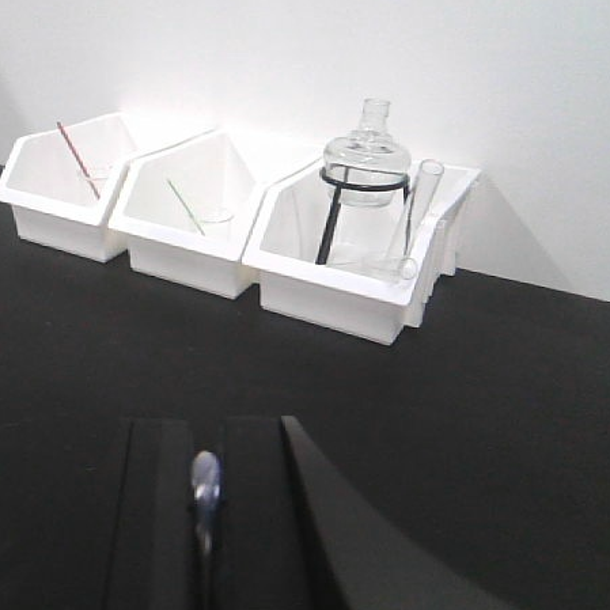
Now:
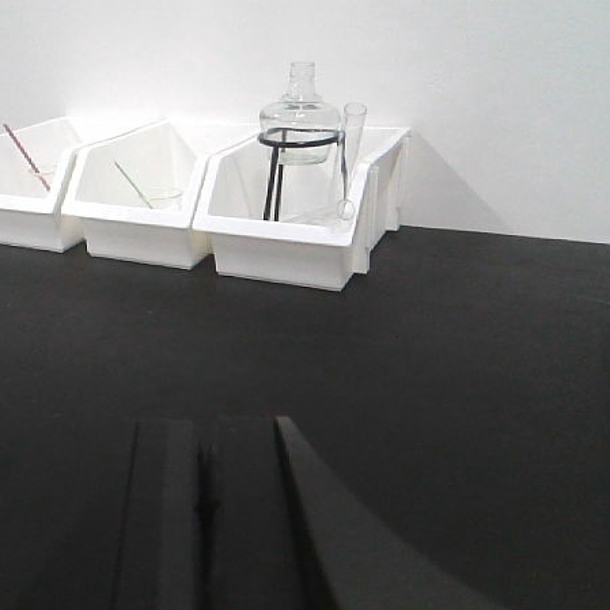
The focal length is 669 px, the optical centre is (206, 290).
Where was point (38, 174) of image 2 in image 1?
[88, 178]
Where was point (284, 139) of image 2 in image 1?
[347, 178]
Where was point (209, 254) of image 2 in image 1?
[255, 284]
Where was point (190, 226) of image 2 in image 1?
[241, 259]
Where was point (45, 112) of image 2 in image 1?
[98, 105]
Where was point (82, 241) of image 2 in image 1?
[125, 251]
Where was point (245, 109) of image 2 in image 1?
[308, 128]
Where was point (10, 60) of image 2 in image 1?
[67, 48]
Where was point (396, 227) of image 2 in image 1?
[451, 271]
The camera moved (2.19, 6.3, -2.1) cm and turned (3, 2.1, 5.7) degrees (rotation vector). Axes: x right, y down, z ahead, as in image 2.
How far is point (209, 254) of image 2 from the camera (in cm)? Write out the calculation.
In image 1: (255, 284)
Lens distortion: small
Without the rotation = (255, 284) rotated by (-3, -2.1, -5.7) degrees = (231, 315)
Disparity in y = 315 − 254 = 61 px
Pixels from centre = 315 − 290 = 25 px
Depth = (focal length × move down − pixels from centre × move ahead) ÷ disparity = (669 × 6.3 − 25 × (-2.1)) ÷ 61 = (4214.7 − (-52.5)) ÷ 61 = 4267.2 ÷ 61 = 70.0 cm
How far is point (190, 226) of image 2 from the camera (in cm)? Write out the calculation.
In image 1: (241, 259)
Lens distortion: small
Without the rotation = (241, 259) rotated by (-3, -2.1, -5.7) degrees = (215, 292)
Disparity in y = 292 − 226 = 66 px
Pixels from centre = 292 − 290 = 2 px
Depth = (focal length × move down − pixels from centre × move ahead) ÷ disparity = (669 × 6.3 − 2 × (-2.1)) ÷ 66 = (4214.7 − (-4.2)) ÷ 66 = 4218.9 ÷ 66 = 63.9 cm
